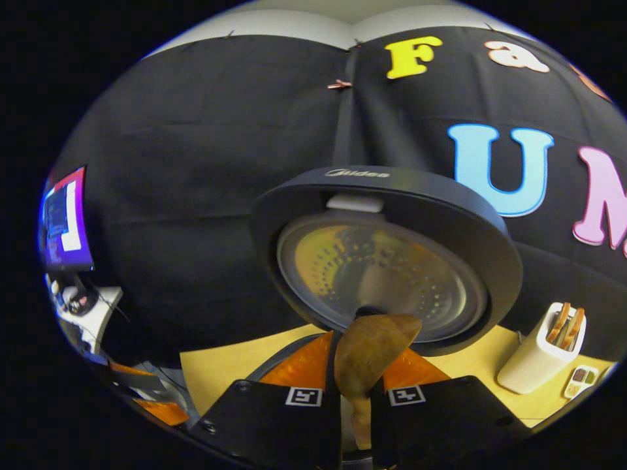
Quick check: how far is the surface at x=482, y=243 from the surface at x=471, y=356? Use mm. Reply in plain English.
From the surface at x=482, y=243 to the surface at x=471, y=356 it is 477 mm.
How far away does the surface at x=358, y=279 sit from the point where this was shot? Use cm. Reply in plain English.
Seen from the camera, the surface at x=358, y=279 lies at a depth of 16.6 cm.
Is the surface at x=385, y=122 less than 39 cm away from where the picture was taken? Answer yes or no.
no
